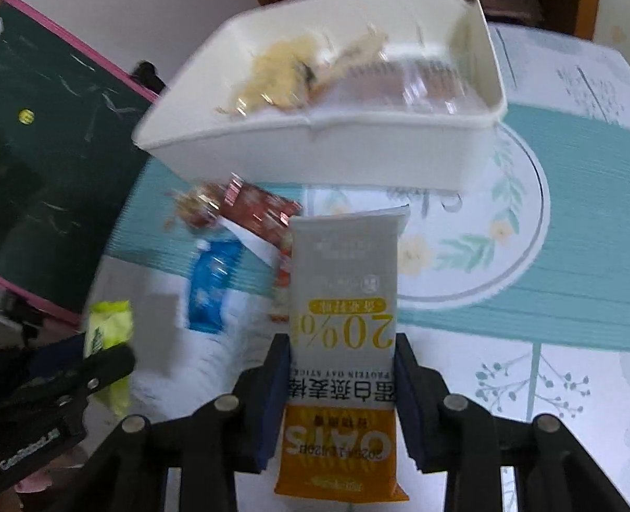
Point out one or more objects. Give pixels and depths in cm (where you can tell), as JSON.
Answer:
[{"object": "green chalkboard", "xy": [26, 151]}, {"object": "white bin", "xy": [318, 151], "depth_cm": 21.5}]

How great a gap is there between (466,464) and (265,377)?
6.4 cm

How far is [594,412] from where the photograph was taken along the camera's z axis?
0.408ft

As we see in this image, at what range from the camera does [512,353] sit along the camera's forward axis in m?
0.164

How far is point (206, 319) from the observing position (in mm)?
231

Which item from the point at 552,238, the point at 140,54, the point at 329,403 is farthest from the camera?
the point at 140,54

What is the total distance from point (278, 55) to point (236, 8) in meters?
1.170

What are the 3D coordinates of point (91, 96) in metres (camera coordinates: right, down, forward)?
(-0.474, -0.330, 0.481)

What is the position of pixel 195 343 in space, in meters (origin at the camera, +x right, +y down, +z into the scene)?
(-0.100, 0.071, 0.244)

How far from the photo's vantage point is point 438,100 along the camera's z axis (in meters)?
0.155

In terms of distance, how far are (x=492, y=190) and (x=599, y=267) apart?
10.3cm

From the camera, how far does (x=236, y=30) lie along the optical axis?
13.40 inches

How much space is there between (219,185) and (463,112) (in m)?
0.210

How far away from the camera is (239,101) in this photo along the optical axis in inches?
11.61

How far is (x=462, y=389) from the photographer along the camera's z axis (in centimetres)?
16.7

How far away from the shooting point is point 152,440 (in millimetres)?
68

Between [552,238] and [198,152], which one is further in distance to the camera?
[198,152]

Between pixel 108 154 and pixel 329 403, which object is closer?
pixel 329 403
